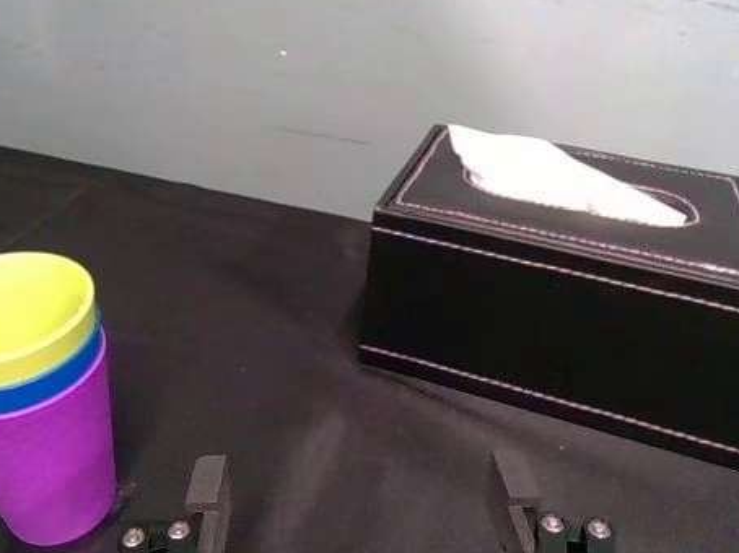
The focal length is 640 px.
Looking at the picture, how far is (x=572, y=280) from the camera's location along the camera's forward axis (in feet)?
0.940

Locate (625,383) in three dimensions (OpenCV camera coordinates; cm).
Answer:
(11.8, 4.9, 30.5)

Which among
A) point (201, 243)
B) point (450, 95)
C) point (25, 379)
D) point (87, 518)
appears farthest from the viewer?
point (450, 95)

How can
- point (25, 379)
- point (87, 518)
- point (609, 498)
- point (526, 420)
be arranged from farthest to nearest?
point (526, 420) > point (609, 498) > point (87, 518) > point (25, 379)

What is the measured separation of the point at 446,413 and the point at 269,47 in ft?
1.710

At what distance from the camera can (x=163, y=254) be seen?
423 mm

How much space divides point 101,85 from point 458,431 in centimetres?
69.6

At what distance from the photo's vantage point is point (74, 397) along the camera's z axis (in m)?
0.205

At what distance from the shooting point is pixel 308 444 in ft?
0.980

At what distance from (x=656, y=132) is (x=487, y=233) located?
16.74 inches

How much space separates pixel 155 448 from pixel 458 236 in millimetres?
169

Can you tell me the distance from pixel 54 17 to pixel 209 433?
692mm

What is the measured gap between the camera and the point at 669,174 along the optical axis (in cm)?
35.6

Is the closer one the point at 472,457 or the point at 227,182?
the point at 472,457

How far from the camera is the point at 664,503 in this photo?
28.9 centimetres

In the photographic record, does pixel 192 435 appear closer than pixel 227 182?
Yes

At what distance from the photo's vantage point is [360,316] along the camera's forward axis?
1.261 feet

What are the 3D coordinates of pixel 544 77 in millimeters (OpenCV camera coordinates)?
(169, -194, 636)

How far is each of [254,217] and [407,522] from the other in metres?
0.273

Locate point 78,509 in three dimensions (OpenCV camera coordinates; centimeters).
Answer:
(-11.1, 9.0, 23.6)

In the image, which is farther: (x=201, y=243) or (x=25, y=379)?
(x=201, y=243)

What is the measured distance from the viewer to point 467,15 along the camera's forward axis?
62.8 centimetres

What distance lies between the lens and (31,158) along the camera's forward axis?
532 millimetres
